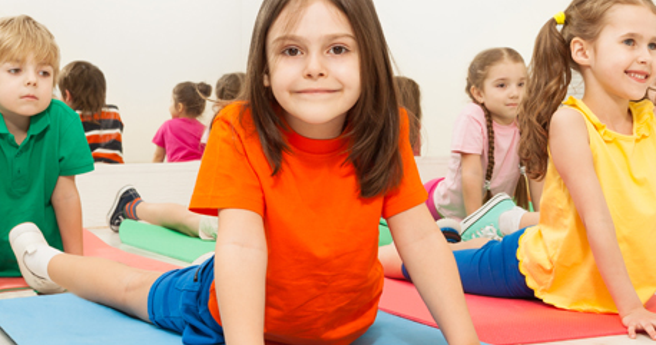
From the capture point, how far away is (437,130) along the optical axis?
7012 mm

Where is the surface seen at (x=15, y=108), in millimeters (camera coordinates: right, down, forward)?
(-879, -180, 2812)

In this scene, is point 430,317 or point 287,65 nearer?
point 287,65

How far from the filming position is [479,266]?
8.33 ft

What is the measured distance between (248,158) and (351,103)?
0.66 ft

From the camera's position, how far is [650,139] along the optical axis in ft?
7.51

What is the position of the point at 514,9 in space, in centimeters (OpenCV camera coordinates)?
(126, -110, 650)

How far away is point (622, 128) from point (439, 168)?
335cm

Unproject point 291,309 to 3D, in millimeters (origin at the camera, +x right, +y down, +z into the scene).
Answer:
(-65, 248, 1750)

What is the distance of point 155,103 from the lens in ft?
24.7

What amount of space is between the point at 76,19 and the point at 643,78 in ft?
19.1

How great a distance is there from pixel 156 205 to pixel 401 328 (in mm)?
2380

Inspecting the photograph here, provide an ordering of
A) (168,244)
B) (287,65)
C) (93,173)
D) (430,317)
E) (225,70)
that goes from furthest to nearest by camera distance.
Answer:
(225,70), (93,173), (168,244), (430,317), (287,65)

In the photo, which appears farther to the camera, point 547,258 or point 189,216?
point 189,216

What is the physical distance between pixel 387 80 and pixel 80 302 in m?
1.05

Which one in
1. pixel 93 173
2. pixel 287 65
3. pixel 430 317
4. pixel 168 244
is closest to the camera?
pixel 287 65

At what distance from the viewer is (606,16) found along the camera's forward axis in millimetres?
2245

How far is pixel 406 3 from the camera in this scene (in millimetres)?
7152

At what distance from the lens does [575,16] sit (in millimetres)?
2337

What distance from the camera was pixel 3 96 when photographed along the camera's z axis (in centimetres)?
282

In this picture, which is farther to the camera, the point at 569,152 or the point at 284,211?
the point at 569,152

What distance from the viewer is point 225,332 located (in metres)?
1.52

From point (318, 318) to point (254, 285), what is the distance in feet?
0.79
